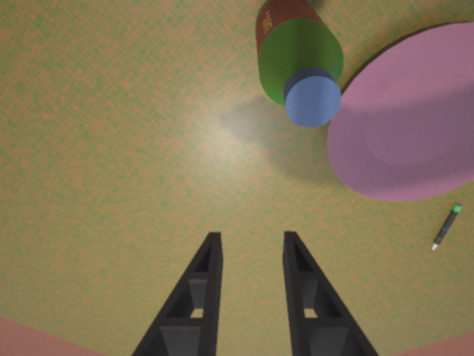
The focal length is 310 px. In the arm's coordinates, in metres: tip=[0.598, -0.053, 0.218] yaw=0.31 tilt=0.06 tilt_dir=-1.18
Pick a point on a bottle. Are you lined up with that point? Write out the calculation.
Bottle: pixel (299, 60)
Going straight down, the gripper lands at: (249, 51)
Gap right in the image ~ 0.028 m
Gap up in the image ~ 0.038 m (as if seen from straight overhead; perspective puts the point's pixel below the landing spot)
Image right, in the arm's axes = (cos(yaw), sin(yaw)) = (cos(0.31), sin(0.31)) = (0.952, 0.305)
Image up, in the arm's axes = (-sin(yaw), cos(yaw)) = (-0.305, 0.952)
Move = gap right * image right + gap up * image up = 0.028 * (0.952, 0.305) + 0.038 * (-0.305, 0.952) = (0.015, 0.045) m
New position = tip + move = (0.598, -0.053) + (0.015, 0.045) = (0.613, -0.008) m
Length of the move = sqrt(0.015**2 + 0.045**2) = 0.047 m
Lined up (within 0.02 m)? 0.047 >= 0.02, so no
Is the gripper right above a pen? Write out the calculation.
Pen: pixel (446, 224)
Going straight down, the gripper lands at: (249, 51)
Gap right in the image ~ 0.285 m
Gap up in the image ~ -0.248 m
Image right, in the arm's axes = (cos(yaw), sin(yaw)) = (cos(0.31), sin(0.31)) = (0.952, 0.305)
Image up, in the arm's axes = (-sin(yaw), cos(yaw)) = (-0.305, 0.952)
Move = gap right * image right + gap up * image up = 0.285 * (0.952, 0.305) + (-0.248) * (-0.305, 0.952) = (0.347, -0.149) m
New position = tip + move = (0.598, -0.053) + (0.347, -0.149) = (0.945, -0.202) m
Length of the move = sqrt(0.347**2 + (-0.149)**2) = 0.378 m
Lined up (within 0.02 m)? 0.378 >= 0.02, so no
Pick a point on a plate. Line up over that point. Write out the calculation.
Plate: pixel (434, 112)
Going straight down, the gripper lands at: (249, 51)
Gap right in the image ~ 0.205 m
Gap up in the image ~ -0.068 m
Image right, in the arm's axes = (cos(yaw), sin(yaw)) = (cos(0.31), sin(0.31)) = (0.952, 0.305)
Image up, in the arm's axes = (-sin(yaw), cos(yaw)) = (-0.305, 0.952)
Move = gap right * image right + gap up * image up = 0.205 * (0.952, 0.305) + (-0.068) * (-0.305, 0.952) = (0.216, -0.002) m
New position = tip + move = (0.598, -0.053) + (0.216, -0.002) = (0.814, -0.055) m
Length of the move = sqrt(0.216**2 + (-0.002)**2) = 0.216 m
Lined up before the move (within 0.02 m)? 0.216 >= 0.02, so no
